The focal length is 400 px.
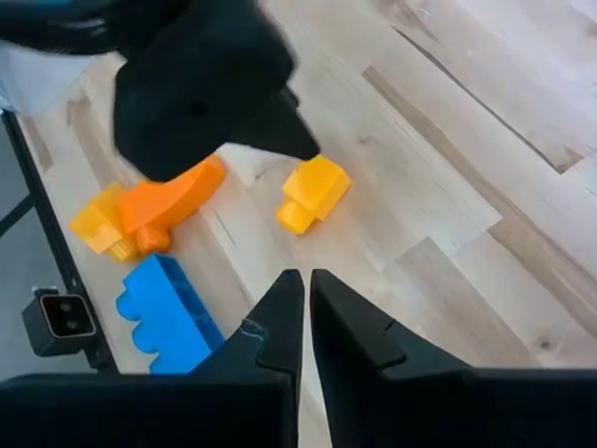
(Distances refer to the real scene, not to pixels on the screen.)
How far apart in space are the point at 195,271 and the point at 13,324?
164.3 cm

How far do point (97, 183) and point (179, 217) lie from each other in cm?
12.0

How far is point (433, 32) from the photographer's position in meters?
0.317

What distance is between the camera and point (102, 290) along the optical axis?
1.209 ft

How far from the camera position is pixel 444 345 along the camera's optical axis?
269 millimetres

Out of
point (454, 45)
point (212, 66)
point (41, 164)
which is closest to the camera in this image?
point (212, 66)

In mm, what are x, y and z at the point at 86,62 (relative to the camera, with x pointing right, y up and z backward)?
(-245, 186, -448)

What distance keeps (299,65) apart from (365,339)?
32.3cm

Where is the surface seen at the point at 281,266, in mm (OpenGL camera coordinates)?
(-14, -33, -317)

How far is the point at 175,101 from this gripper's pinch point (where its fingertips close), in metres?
0.068

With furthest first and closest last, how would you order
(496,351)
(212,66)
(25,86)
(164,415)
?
(25,86), (496,351), (212,66), (164,415)

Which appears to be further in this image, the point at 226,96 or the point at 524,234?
the point at 524,234

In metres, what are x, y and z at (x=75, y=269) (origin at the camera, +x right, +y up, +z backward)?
(-0.220, -0.045, -0.385)

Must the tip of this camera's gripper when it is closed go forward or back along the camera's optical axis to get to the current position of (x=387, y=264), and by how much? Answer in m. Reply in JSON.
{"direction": "forward", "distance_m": 0.182}

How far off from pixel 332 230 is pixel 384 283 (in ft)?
0.179

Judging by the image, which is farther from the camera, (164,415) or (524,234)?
(524,234)

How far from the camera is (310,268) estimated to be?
31.0 centimetres

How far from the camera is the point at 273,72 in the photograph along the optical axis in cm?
12.0

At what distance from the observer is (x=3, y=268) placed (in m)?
1.648

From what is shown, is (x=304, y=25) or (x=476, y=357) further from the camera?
(x=304, y=25)

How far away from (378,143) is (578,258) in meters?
0.149

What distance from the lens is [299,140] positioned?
21.0 centimetres

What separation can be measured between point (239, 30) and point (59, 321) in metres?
0.312

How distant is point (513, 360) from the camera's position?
255 mm

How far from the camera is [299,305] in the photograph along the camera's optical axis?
0.084 meters

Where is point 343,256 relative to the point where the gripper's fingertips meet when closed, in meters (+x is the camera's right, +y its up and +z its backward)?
(0.029, -0.007, -0.193)

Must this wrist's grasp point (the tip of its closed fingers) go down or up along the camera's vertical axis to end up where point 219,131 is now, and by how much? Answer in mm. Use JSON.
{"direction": "up", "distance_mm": 48}
